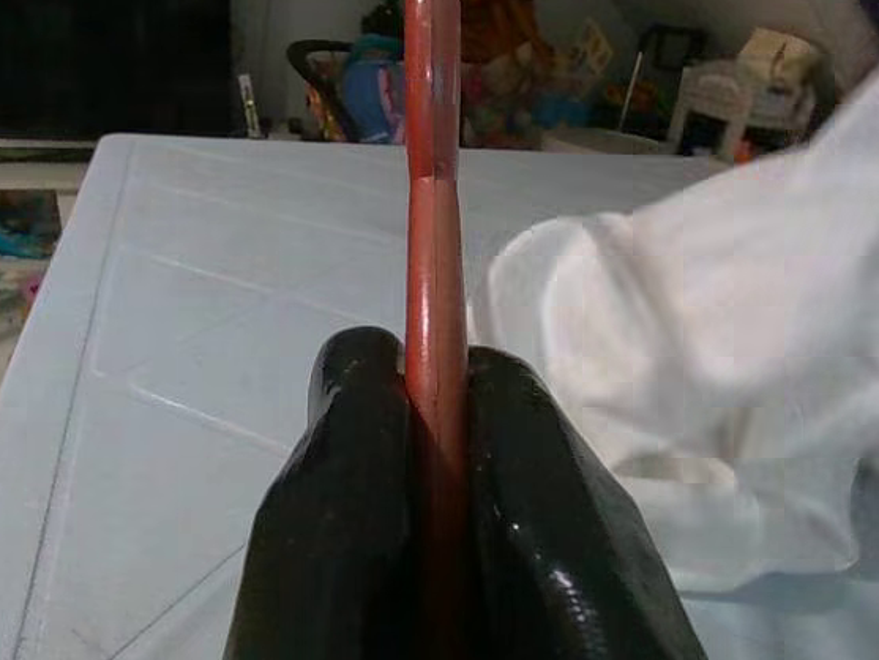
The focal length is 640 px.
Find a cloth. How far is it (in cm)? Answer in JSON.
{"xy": [704, 327], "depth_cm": 20.0}
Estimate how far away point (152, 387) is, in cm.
27.9
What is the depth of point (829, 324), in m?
0.178
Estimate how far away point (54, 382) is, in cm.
27.4
